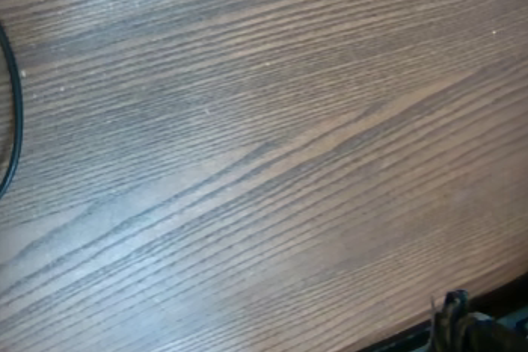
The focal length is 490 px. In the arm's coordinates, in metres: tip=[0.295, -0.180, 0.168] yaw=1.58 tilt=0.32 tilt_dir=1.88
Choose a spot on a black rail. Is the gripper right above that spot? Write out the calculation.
Black rail: at (516, 292)
Where the gripper would land: (100, 96)
Gap right in the image ~ 0.330 m
Gap up in the image ~ -0.188 m
Image right, in the arm's axes = (cos(yaw), sin(yaw)) = (cos(1.58), sin(1.58)) = (-0.009, 1.000)
Image up, in the arm's axes = (-sin(yaw), cos(yaw)) = (-1.000, -0.009)
Move = gap right * image right + gap up * image up = 0.330 * (-0.009, 1.000) + (-0.188) * (-1.000, -0.009) = (0.185, 0.332) m
Target = tip + move = (0.295, -0.180) + (0.185, 0.332) = (0.480, 0.152) m
Length of the move = sqrt(0.185**2 + 0.332**2) = 0.380 m
Lined up (within 0.02 m)? 0.380 >= 0.02, so no
